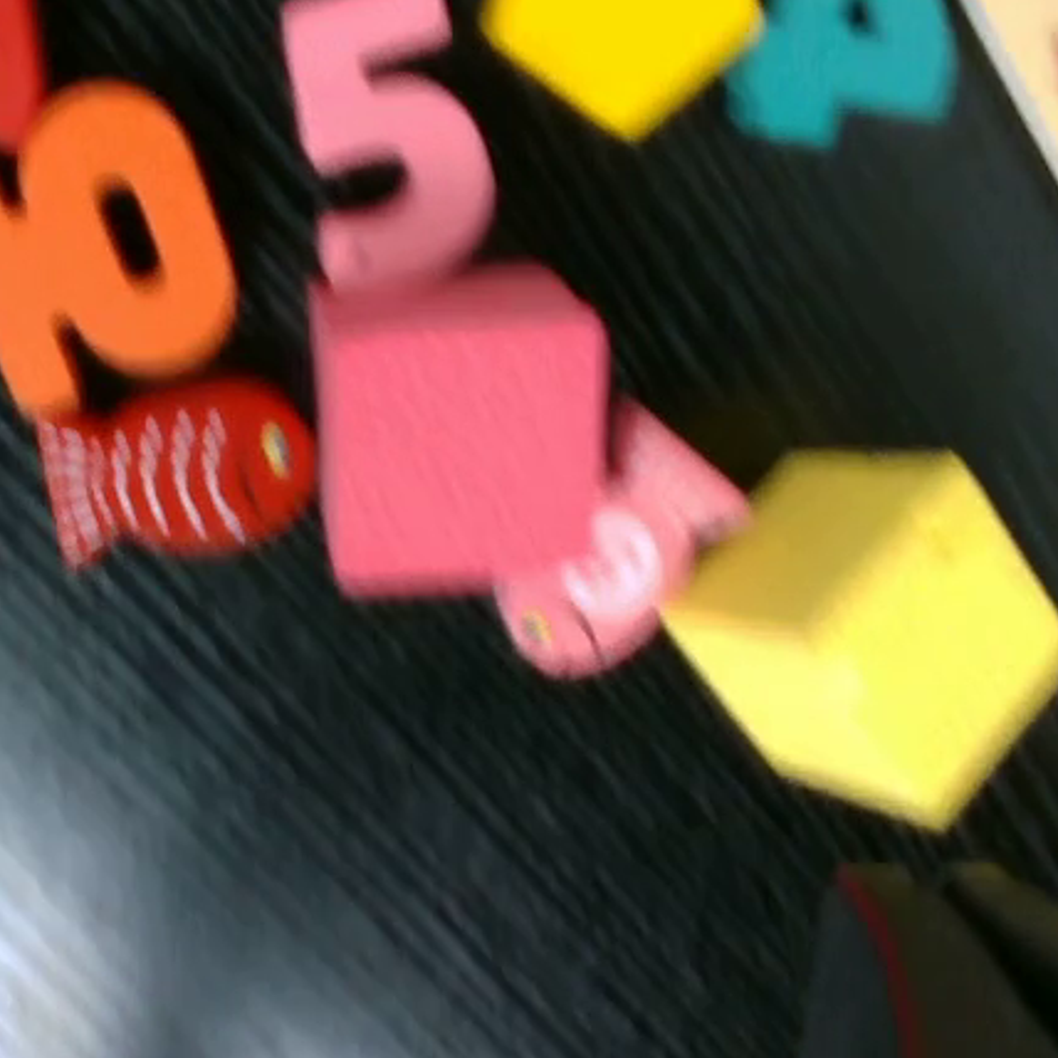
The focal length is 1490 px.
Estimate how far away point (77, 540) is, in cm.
21.8
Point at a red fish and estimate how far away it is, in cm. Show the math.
Position in the image: (181, 473)
Edges: (164, 392), (199, 554)
Size in pixels = √((199 − 164)² + (554 − 392)²) = 166 px
Real size ≈ 2.4 cm
Depth = focal length × real size ÷ size in pixels = 1490 × 2.4 ÷ 166 = 21.5 cm
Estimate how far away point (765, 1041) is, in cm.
26.6
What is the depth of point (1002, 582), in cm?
21.0
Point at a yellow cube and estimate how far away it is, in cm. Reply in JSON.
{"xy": [878, 634], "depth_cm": 20.1}
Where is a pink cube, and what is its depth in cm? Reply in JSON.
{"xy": [463, 431], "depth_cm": 20.2}
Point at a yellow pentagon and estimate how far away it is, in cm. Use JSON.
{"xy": [624, 28], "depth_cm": 19.8}
